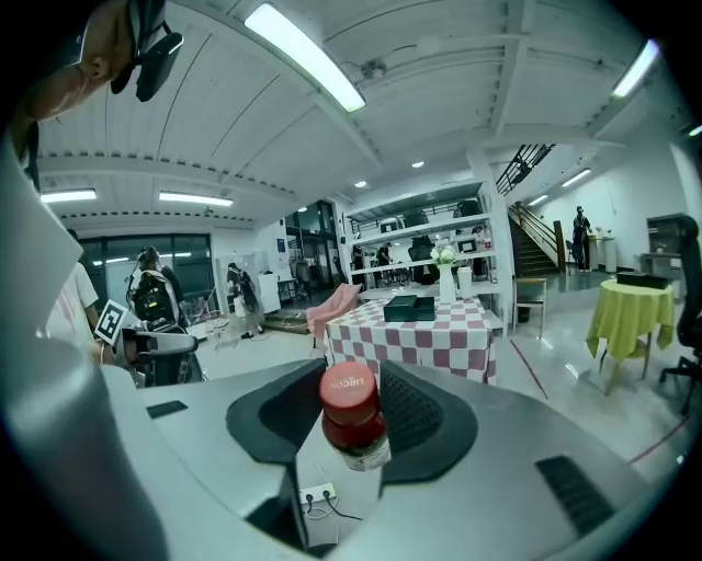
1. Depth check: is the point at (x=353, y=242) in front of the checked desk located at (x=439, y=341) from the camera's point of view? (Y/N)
N
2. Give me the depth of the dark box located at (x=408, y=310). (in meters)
It's about 0.755 m away.
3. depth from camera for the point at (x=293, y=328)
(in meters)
Looks like 3.246 m.
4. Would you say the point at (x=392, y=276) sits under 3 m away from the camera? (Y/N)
N
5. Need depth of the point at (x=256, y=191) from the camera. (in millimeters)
Roughly 2569 mm.
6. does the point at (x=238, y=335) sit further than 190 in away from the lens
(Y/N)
N
